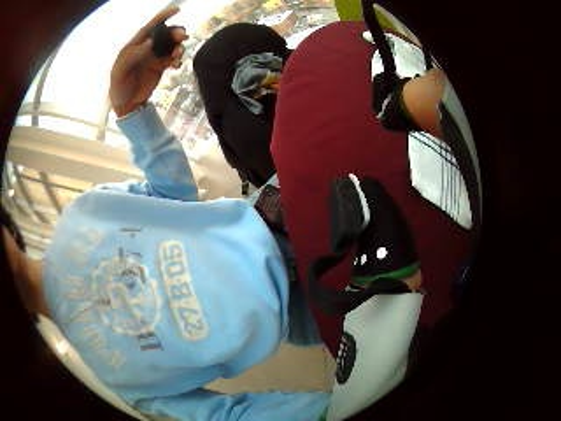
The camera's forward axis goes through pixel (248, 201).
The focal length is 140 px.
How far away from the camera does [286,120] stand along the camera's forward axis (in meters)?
0.176

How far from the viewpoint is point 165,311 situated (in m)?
0.119

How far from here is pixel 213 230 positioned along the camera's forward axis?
23.8cm

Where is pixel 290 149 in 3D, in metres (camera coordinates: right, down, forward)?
(0.054, -0.068, 0.168)

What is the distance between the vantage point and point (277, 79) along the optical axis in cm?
35.2

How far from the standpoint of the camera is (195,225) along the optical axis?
0.765 ft

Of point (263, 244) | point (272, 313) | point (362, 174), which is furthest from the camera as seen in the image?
point (263, 244)

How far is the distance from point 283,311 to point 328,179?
0.192 m

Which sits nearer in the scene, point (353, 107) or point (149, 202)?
point (353, 107)

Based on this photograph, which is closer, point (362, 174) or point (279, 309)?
point (362, 174)

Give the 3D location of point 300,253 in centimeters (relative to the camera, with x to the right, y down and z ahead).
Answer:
(6.0, 6.0, 14.4)

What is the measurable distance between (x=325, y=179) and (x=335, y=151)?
36 millimetres

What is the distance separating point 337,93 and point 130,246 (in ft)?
1.220

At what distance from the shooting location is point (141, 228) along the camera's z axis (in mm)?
189

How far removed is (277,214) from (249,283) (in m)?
0.156

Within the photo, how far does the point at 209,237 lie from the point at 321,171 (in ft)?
0.650

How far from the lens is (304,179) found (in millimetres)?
153

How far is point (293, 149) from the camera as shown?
0.165m

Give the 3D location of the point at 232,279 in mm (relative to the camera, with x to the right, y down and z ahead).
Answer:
(-24, 112, 175)

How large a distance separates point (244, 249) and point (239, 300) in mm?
78

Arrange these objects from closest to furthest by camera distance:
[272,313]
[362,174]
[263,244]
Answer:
[362,174] → [272,313] → [263,244]

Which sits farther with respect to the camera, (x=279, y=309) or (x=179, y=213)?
(x=179, y=213)

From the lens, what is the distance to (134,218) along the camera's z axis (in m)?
0.193
